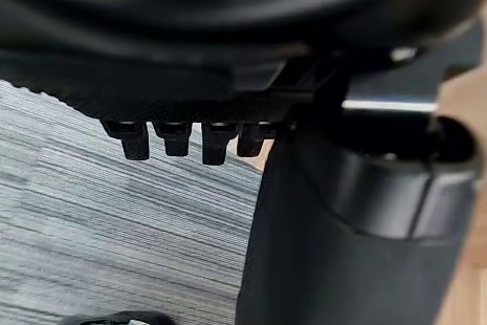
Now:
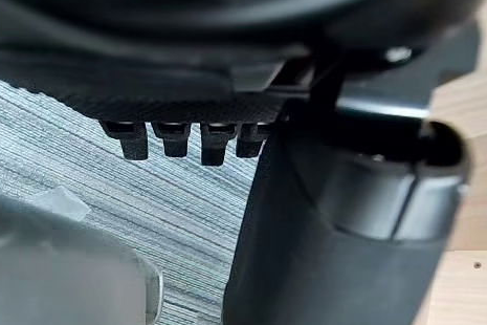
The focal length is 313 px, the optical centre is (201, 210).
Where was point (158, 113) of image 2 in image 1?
on the gripper
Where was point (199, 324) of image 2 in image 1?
out of view
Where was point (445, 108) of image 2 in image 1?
hidden
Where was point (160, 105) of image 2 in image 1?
on the gripper
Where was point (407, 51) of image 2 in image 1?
on the gripper
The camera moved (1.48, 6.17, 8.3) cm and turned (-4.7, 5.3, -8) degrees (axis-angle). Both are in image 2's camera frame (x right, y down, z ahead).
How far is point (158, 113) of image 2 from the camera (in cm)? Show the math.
Match in image 1: it moves with the camera, so can't triangulate
Estimated depth ≈ 7.7 cm
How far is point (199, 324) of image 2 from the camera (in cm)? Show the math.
Match in image 1: out of view, so can't triangulate
Estimated depth ≈ 55.0 cm
